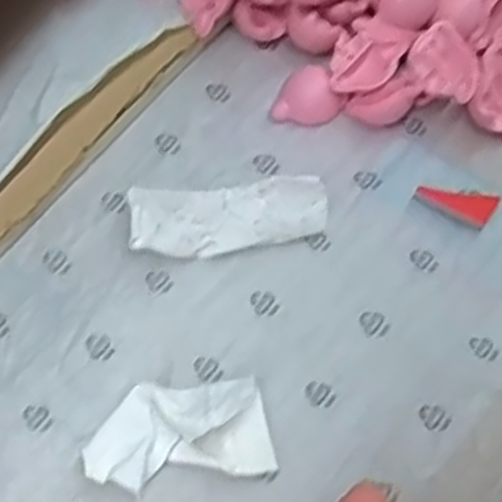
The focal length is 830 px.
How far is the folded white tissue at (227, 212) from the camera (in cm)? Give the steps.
Opposite edges: (129, 226), (328, 210)
Actual size ≈ 8.5 cm
Apparent size = √((328 - 129)² + (226 - 210)²) = 200 px
Depth = focal length · actual size / apparent size = 830 · 8.5 / 200 = 35.3 cm
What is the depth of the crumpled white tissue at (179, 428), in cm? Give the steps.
Opposite edges: (81, 452), (268, 424)
Actual size ≈ 7.2 cm
Apparent size = √((268 - 81)² + (452 - 424)²) = 189 px
Depth = focal length · actual size / apparent size = 830 · 7.2 / 189 = 31.6 cm
